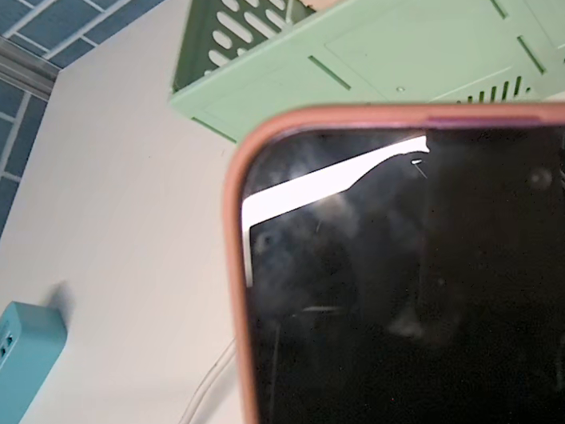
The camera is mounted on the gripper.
more remote of the surface at (414, 183) and the surface at (441, 88) - The surface at (441, 88)
distance camera to the pink case located at (484, 398) - 2.8 inches
the surface at (133, 190) observed depth - 20.2 inches
nearer of the surface at (303, 417) and the surface at (386, 26) - The surface at (303, 417)
true distance the surface at (441, 88) to the pink case located at (484, 398) - 7.5 inches
3D dist the surface at (477, 8) to the surface at (386, 26) - 1.4 inches
Euclidean the surface at (457, 184)–the surface at (303, 417) - 1.5 inches
camera range to the surface at (457, 184) - 2.7 inches
